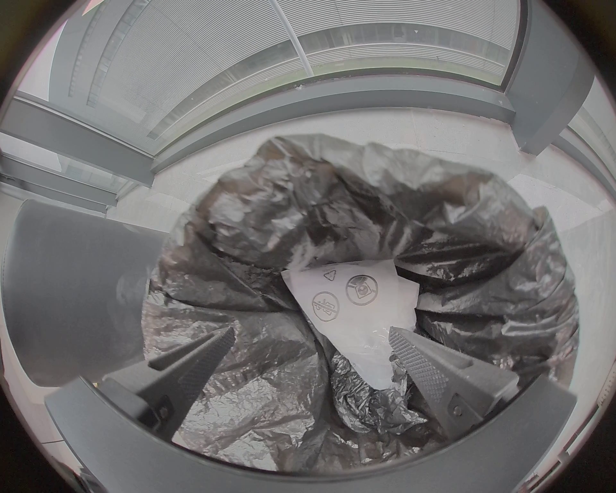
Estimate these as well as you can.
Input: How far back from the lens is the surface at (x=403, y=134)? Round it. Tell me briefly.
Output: Maybe 0.27 metres.
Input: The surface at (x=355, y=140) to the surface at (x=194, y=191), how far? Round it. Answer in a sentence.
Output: It's about 0.51 metres.
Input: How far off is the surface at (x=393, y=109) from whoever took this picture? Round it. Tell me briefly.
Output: 0.27 metres from the camera.
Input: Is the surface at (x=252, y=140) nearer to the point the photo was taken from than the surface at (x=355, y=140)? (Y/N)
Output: N
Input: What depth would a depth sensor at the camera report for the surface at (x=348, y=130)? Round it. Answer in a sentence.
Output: The camera is 0.31 metres from the surface at (x=348, y=130).
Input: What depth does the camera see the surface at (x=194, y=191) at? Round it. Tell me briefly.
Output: Looks like 0.48 metres.
